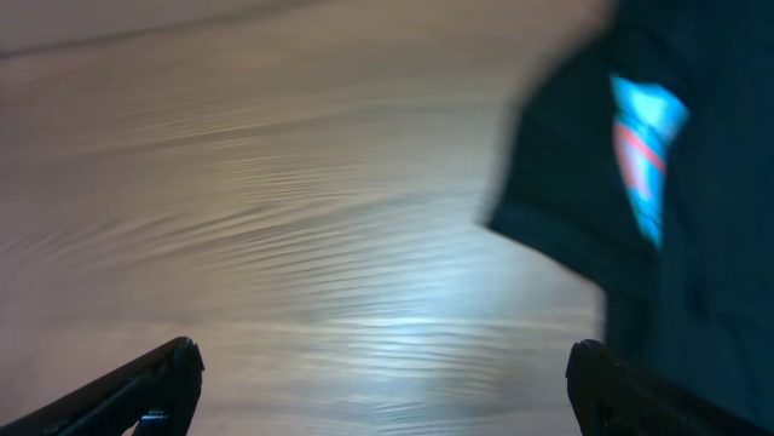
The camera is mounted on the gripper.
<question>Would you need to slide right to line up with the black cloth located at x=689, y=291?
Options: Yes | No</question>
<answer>Yes</answer>
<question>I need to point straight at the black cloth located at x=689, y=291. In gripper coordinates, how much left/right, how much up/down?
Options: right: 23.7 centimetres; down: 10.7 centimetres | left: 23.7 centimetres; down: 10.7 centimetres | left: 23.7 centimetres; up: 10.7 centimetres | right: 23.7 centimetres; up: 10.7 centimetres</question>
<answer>right: 23.7 centimetres; down: 10.7 centimetres</answer>
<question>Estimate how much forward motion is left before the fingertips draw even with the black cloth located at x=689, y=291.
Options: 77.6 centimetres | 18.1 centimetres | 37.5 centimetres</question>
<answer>18.1 centimetres</answer>
